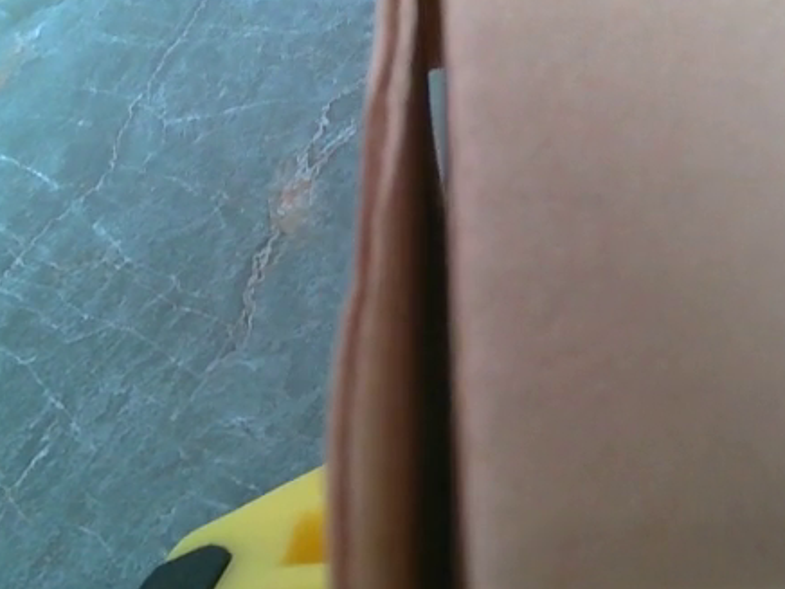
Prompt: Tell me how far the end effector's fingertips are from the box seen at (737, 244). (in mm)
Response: About 49 mm.

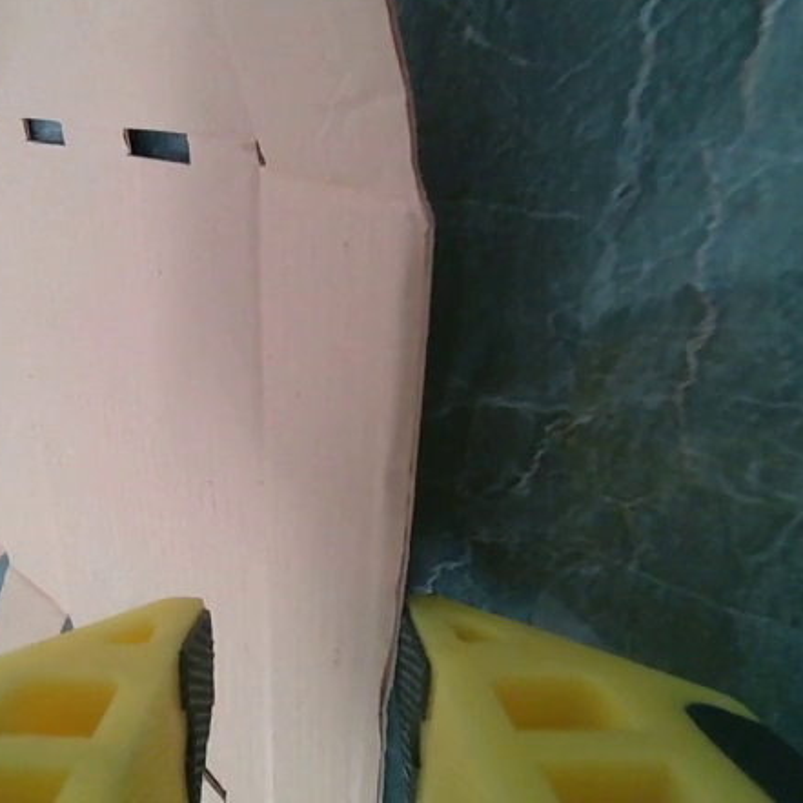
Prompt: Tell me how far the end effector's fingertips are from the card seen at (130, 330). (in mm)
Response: About 83 mm.

